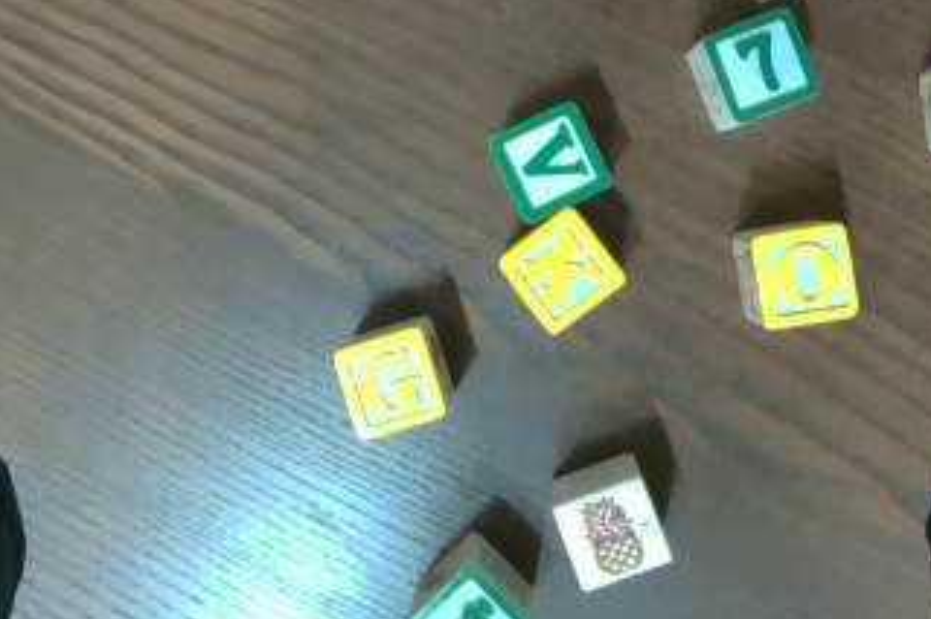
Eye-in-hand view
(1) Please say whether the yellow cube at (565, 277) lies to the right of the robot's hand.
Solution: Yes.
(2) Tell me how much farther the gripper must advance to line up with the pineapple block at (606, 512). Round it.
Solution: 15 cm in the pointing direction.
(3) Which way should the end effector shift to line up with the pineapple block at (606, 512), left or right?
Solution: Right, as far as I can tell.
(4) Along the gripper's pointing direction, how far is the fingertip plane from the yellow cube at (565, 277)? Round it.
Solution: Something like 18 cm.
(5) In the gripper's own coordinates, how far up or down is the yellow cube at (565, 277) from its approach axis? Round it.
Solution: It's 9 cm down in the gripper's frame.
